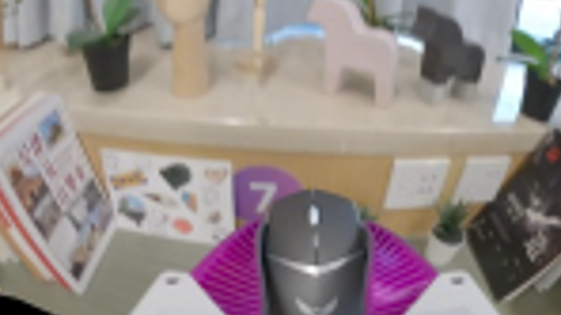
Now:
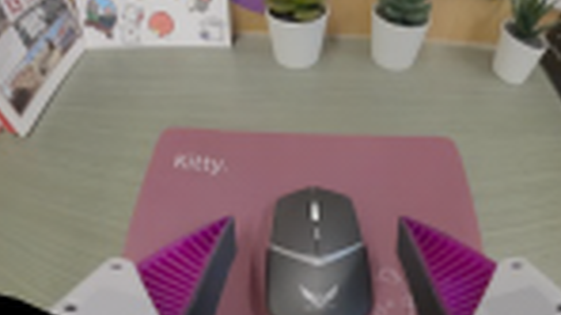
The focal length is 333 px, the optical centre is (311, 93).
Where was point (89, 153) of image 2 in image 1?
out of view
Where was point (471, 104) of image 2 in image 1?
hidden
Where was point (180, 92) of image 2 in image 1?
hidden
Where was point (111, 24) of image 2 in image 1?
[141, 218]
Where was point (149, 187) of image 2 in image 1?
out of view
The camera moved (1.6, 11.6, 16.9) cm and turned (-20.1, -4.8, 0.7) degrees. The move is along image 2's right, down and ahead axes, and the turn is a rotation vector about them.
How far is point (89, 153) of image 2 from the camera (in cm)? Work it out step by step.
Match in image 1: out of view, so can't triangulate
Depth ≈ 25.6 cm
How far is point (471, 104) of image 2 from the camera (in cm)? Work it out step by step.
Match in image 1: hidden, so can't triangulate
Depth ≈ 31.3 cm
